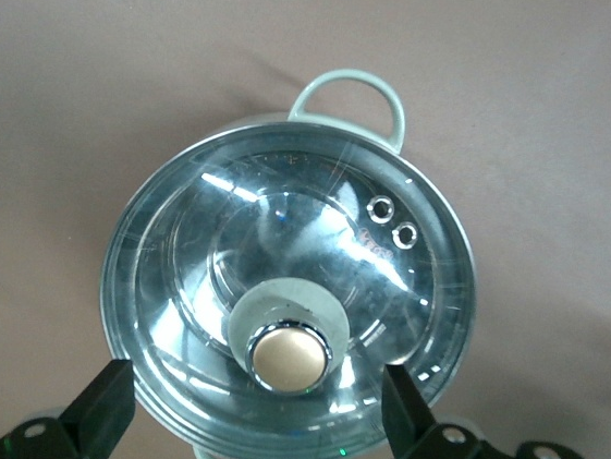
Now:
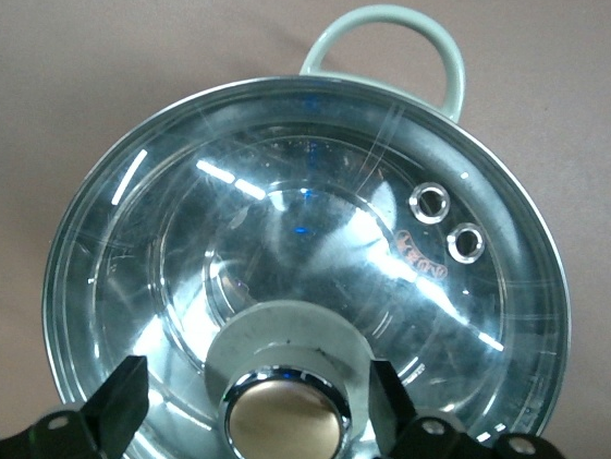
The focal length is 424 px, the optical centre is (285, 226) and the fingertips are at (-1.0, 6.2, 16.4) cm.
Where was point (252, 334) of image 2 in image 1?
[262, 301]
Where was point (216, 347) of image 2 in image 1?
[237, 311]
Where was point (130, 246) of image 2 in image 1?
[156, 242]
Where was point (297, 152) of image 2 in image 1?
[282, 164]
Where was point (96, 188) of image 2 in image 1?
[140, 201]
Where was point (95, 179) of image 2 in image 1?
[141, 195]
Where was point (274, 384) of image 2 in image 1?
[281, 331]
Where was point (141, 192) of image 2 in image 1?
[171, 202]
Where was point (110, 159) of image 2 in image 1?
[153, 180]
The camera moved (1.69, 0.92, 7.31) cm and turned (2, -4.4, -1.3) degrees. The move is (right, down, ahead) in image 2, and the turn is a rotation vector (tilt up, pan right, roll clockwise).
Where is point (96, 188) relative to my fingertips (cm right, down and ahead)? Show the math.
Match in image 1: (140, 201)
Lens distortion: small
With the camera's turn undone = (140, 201) rotated by (-2, 4.4, 1.3) degrees = (176, 213)
Parallax in x = 176 - 96 = 80 px
Pixels from centre = 176 - 285 = -109 px
Depth = (focal length · move right - pixels from centre · move ahead) / parallax = (424 · 1.69 - (-109) · 7.31) / 80 = (716.56 - (-796.79)) / 80 = 1513.35 / 80 = 18.9 cm
Right of the camera = (x - centre x) · depth / focal length = (96 - 285) · 18.9 / 424 = -8.4 cm
Down from the camera = (y - centre y) · depth / focal length = (188 - 226) · 18.9 / 424 = -1.7 cm
From the fingertips = (right, down, depth) - fingertips = (-8.4, -1.7, 18.9) - (-1.0, 6.2, 16.4) = (-7.4, -7.9, 2.5) cm
Would the fingertips close on that exact spot? no
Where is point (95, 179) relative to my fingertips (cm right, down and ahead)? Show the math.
Match in image 1: (141, 195)
Lens distortion: small
With the camera's turn undone = (141, 195) rotated by (-2, 4.4, 1.3) degrees = (177, 208)
Parallax in x = 177 - 95 = 82 px
Pixels from centre = 177 - 285 = -108 px
Depth = (focal length · move right - pixels from centre · move ahead) / parallax = (424 · 1.69 - (-108) · 7.31) / 82 = (716.56 - (-789.48)) / 82 = 1506.04 / 82 = 18.4 cm
Right of the camera = (x - centre x) · depth / focal length = (95 - 285) · 18.4 / 424 = -8.2 cm
Down from the camera = (y - centre y) · depth / focal length = (179 - 226) · 18.4 / 424 = -2.0 cm
From the fingertips = (right, down, depth) - fingertips = (-8.2, -2.0, 18.4) - (-1.0, 6.2, 16.4) = (-7.2, -8.2, 2.0) cm
Would the fingertips close on that exact spot? no
